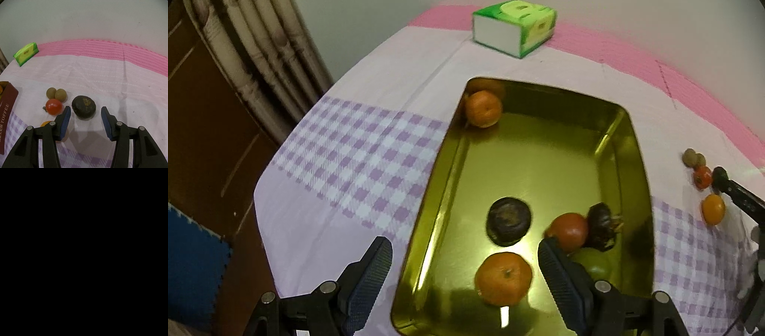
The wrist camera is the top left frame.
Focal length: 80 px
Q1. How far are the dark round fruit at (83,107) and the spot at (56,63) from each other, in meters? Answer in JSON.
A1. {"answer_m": 0.187}

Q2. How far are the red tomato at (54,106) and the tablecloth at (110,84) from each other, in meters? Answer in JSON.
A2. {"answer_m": 0.124}

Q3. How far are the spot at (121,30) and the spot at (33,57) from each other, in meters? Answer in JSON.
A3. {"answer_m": 0.419}

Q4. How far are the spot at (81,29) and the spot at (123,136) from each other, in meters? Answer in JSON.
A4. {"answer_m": 0.398}

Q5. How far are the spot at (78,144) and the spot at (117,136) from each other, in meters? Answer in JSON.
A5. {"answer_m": 0.075}

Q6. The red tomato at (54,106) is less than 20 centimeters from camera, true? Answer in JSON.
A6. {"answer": true}

